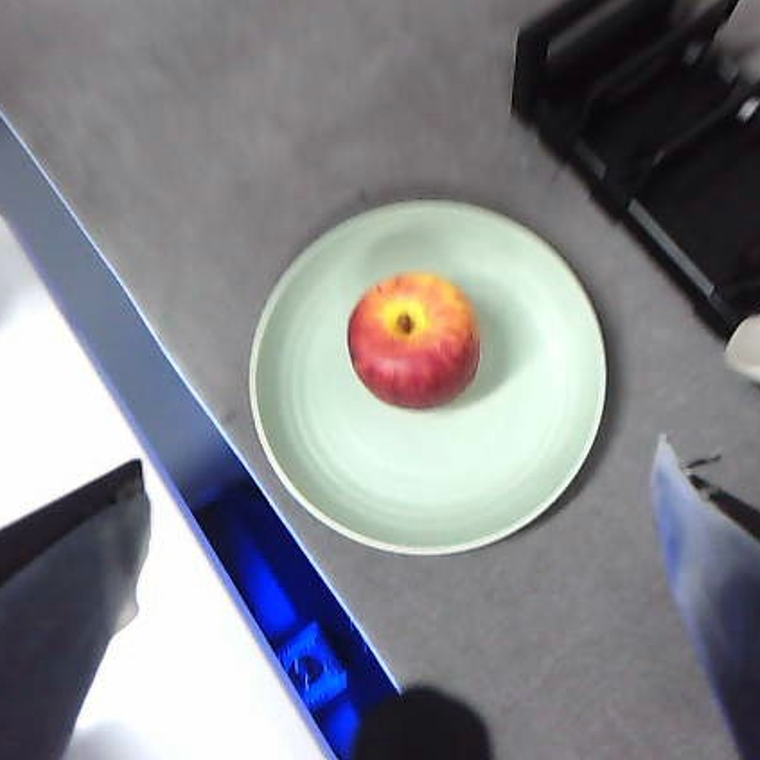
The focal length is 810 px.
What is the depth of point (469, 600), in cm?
44.1
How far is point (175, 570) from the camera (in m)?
0.46
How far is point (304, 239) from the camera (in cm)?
50.9
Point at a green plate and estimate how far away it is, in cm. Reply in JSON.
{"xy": [442, 480], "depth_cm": 45.5}
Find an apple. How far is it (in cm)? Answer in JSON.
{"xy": [415, 345], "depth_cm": 41.0}
